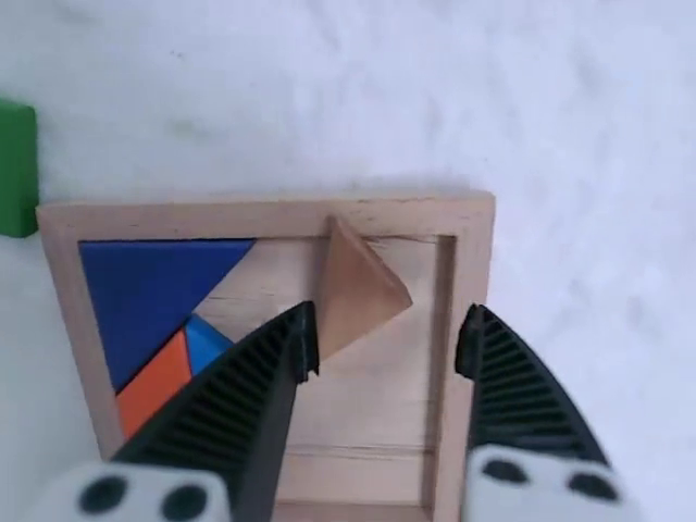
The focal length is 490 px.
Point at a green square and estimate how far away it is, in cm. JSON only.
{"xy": [17, 119], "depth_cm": 12.1}
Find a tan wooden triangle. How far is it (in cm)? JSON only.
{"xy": [363, 294], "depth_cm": 13.1}
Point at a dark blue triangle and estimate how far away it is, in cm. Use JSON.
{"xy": [148, 285], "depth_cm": 13.4}
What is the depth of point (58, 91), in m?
0.123
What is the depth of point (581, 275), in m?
0.140
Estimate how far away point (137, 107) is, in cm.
12.4
